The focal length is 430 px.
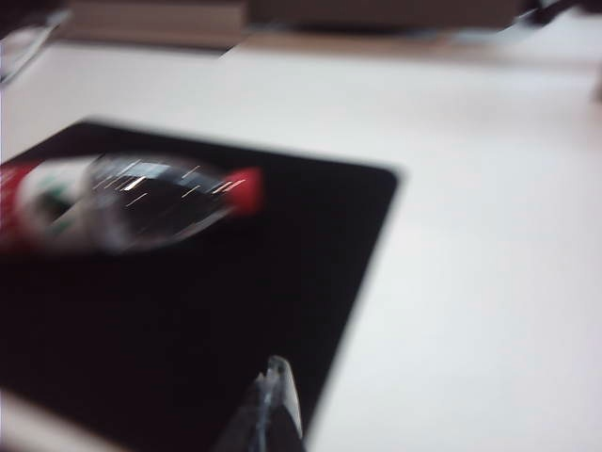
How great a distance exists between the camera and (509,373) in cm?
21.5

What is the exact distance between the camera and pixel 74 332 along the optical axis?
0.790 feet

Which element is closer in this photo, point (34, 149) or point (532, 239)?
point (532, 239)

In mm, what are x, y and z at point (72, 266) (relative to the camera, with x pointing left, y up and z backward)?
(154, -27, -284)

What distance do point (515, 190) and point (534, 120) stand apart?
0.469 ft

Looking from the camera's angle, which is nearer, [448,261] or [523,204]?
[448,261]

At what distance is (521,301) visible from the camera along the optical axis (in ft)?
0.824

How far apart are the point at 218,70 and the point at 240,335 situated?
45.9 centimetres

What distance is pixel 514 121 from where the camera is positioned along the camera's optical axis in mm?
436

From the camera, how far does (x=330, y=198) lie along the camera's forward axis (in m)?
0.338

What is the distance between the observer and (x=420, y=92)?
505 millimetres

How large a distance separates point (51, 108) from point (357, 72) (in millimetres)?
377

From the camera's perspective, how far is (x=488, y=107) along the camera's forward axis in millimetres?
465

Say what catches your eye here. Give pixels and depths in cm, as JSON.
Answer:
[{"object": "bottle", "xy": [121, 202], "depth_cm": 26.0}]

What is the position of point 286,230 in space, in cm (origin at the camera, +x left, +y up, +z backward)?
(1.4, -0.4, -30.6)

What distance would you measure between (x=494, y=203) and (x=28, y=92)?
1.860 feet

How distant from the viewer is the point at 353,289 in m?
0.261

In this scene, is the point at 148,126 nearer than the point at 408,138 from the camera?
No
